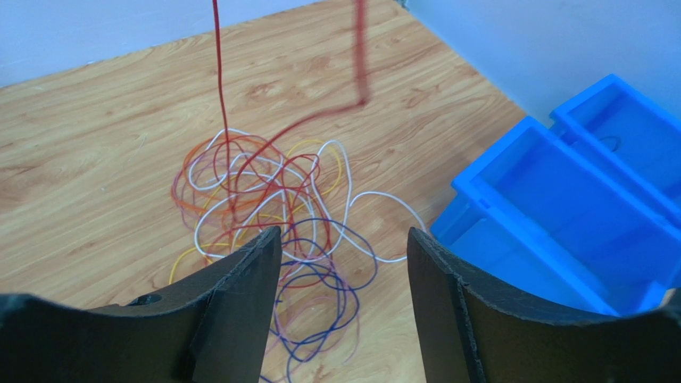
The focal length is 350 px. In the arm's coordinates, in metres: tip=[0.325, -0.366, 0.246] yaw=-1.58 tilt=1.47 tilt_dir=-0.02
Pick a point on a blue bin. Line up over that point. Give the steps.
Blue bin: at (542, 221)
Where the gripper would land: (308, 343)
Error right in the picture ~ 0.290 m
Error up in the picture ~ 0.156 m
Picture right, in the arm's axes = (cos(yaw), sin(yaw)) = (cos(-1.58), sin(-1.58)) = (-0.009, -1.000)
Picture up, in the arm's axes = (-sin(yaw), cos(yaw)) = (1.000, -0.009)
Move = error right * picture right + error up * picture up = 0.290 * (-0.009, -1.000) + 0.156 * (1.000, -0.009) = (0.153, -0.291) m
New position = tip + move = (0.325, -0.366) + (0.153, -0.291) = (0.478, -0.657) m
Length of the move = sqrt(0.153**2 + (-0.291)**2) = 0.329 m
Lined up before the move (within 0.02 m)? 0.329 >= 0.02, so no
